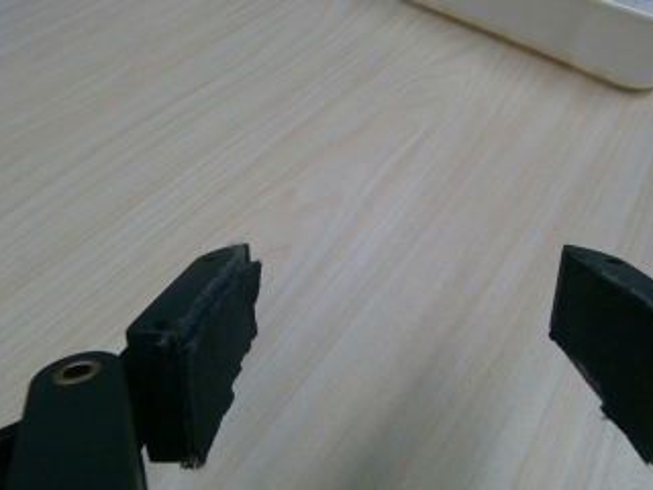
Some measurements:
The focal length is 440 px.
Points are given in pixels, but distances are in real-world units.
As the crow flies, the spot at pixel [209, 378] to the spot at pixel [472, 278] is 0.148 m.
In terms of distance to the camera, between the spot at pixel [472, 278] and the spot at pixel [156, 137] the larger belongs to the spot at pixel [156, 137].
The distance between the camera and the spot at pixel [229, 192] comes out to 0.240 m.
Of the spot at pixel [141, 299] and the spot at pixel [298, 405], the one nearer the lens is the spot at pixel [298, 405].
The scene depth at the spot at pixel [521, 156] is 0.244 m.
